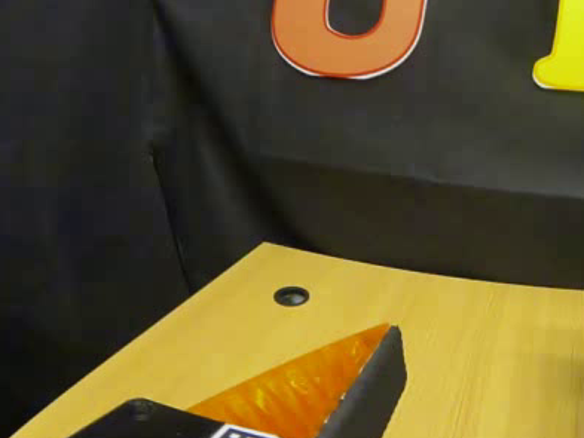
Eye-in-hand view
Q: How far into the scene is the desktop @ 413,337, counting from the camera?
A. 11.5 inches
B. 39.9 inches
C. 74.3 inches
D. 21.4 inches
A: D
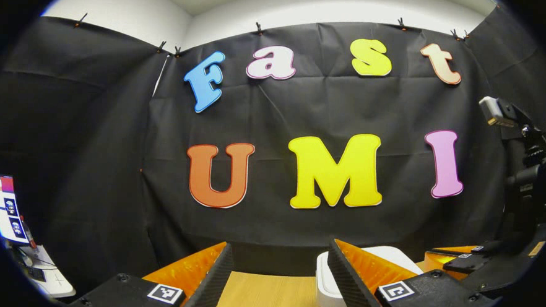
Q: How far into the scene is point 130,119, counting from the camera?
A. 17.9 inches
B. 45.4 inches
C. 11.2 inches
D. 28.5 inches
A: D
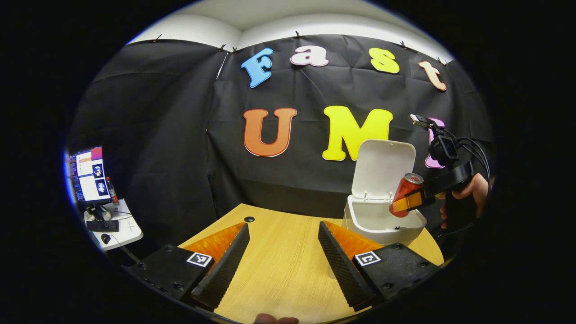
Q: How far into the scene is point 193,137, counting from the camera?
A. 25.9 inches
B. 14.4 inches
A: A
